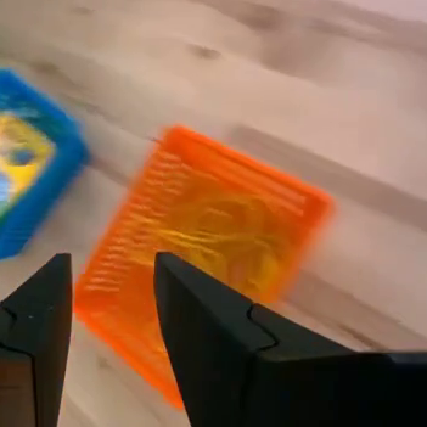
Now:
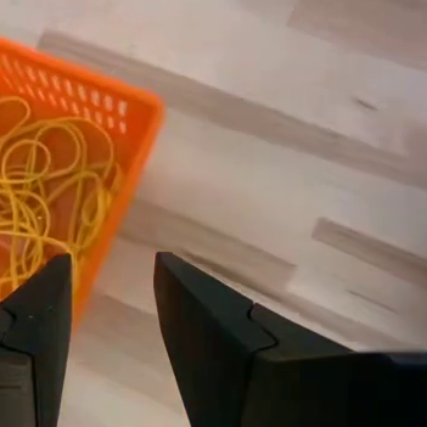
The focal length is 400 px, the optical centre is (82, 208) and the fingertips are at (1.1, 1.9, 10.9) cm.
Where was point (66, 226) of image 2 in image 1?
[237, 282]
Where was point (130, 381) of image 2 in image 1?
out of view
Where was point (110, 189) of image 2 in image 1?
[278, 258]
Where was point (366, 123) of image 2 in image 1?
out of view
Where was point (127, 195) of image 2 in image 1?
[293, 266]
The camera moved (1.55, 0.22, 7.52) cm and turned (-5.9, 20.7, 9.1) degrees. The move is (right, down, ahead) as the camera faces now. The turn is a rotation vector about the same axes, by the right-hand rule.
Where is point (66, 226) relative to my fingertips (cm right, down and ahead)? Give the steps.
Match in image 1: (237, 282)
Lens distortion: small
With the camera's turn undone = (237, 282) rotated by (5.9, -20.7, -9.1) degrees = (91, 224)
Shift in x = 91 - 66 = 25 px
Pixels from centre = 91 - 82 = 9 px
Depth = (focal length * move right - pixels from centre * move ahead) / shift = (400 * 1.55 - 9 * 7.52) / 25 = (620 - 67.68) / 25 = 552.32 / 25 = 22.1 cm
Right of the camera = (x - centre x) * depth / focal length = (66 - 82) * 22.1 / 400 = -0.9 cm
Down from the camera = (y - centre y) * depth / focal length = (226 - 208) * 22.1 / 400 = 1.0 cm
Offset = (right, down, depth) - fingertips = (-0.9, 1.0, 22.1) - (1.1, 1.9, 10.9) = (-2.0, -0.9, 11.2) cm
Between the fingers? no
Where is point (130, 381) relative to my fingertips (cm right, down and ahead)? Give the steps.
Match in image 1: out of view, so can't triangulate
Depth ≈ 23.1 cm
Right of the camera = (x - centre x) * depth / focal length = (130 - 82) * 23.1 / 400 = 2.8 cm
Down from the camera = (y - centre y) * depth / focal length = (381 - 208) * 23.1 / 400 = 10.0 cm
Offset = (right, down, depth) - fingertips = (2.8, 10.0, 23.1) - (1.1, 1.9, 10.9) = (1.7, 8.1, 12.2) cm
Between the fingers? no
